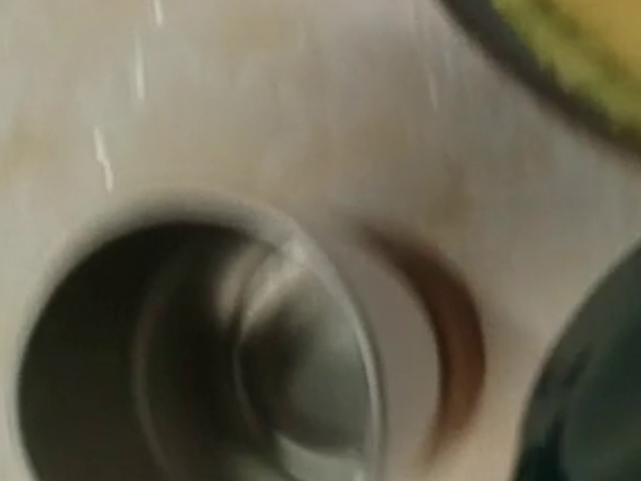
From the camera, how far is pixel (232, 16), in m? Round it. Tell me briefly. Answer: Somewhere near 0.30m.
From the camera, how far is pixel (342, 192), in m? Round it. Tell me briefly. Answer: Somewhere near 0.29m.
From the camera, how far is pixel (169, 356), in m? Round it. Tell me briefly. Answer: Somewhere near 0.27m.
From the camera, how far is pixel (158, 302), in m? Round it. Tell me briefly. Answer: Somewhere near 0.26m.
